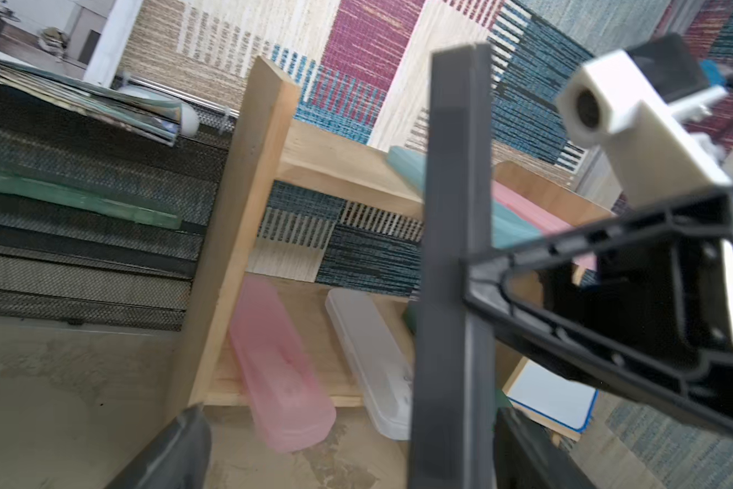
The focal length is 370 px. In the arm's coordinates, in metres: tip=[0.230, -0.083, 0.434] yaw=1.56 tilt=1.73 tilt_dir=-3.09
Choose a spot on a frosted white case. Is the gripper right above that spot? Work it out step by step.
Frosted white case: pixel (370, 359)
Going straight down, the gripper lands: below the picture
Offset right in the picture ≈ 0.087 m
Offset up in the picture ≈ 0.292 m
Picture right, in the arm's axes = (cos(yaw), sin(yaw)) = (cos(1.56), sin(1.56)) = (0.011, 1.000)
Picture up, in the arm's axes = (-sin(yaw), cos(yaw)) = (-1.000, 0.011)
Move = offset right × picture right + offset up × picture up = 0.087 × (0.011, 1.000) + 0.292 × (-1.000, 0.011) = (-0.291, 0.090) m
Goal = tip + move = (0.230, -0.083) + (-0.291, 0.090) = (-0.061, 0.007) m
Length of the move = √((-0.291)² + 0.090²) = 0.305 m
Lined up (within 0.02 m)? 0.305 ≥ 0.02, so no
